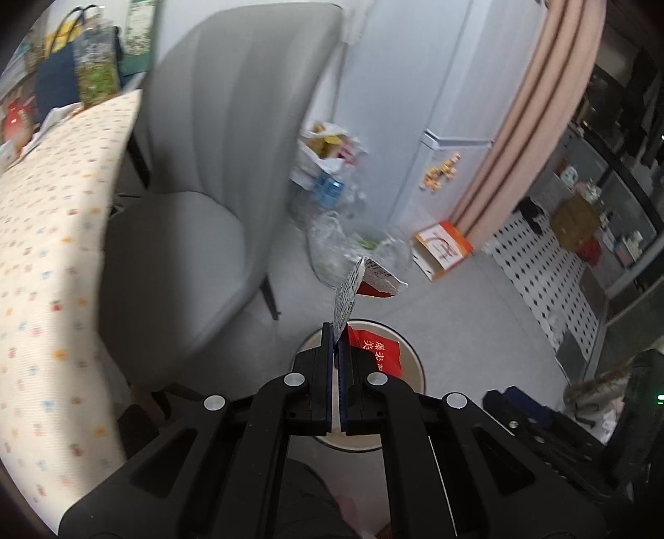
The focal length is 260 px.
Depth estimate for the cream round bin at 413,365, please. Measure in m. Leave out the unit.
0.437

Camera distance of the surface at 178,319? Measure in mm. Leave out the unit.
380

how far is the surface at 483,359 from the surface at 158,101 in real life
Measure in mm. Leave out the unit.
1394

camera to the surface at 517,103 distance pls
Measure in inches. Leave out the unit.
25.1

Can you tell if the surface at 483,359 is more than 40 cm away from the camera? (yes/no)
Yes.

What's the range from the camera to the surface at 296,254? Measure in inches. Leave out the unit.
40.7

